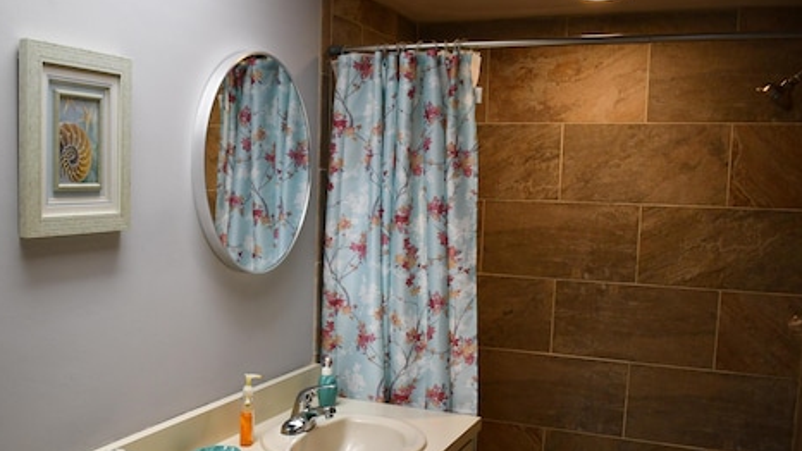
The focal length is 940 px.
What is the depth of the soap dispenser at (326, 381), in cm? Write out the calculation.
Edge pixels: (328, 354), (324, 408)
True span ≈ 15.9 cm
Span in pixels = √((328 − 324)² + (408 − 354)²) = 54 px
Distance = focal length × true span / span in pixels = 940 × 15.9 / 54 = 276.8 cm
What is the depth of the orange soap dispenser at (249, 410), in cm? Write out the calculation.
Edge pixels: (252, 373), (245, 447)
True span ≈ 19.5 cm
Span in pixels = √((252 − 245)² + (447 − 373)²) = 74 px
Distance = focal length × true span / span in pixels = 940 × 19.5 / 74 = 247.7 cm
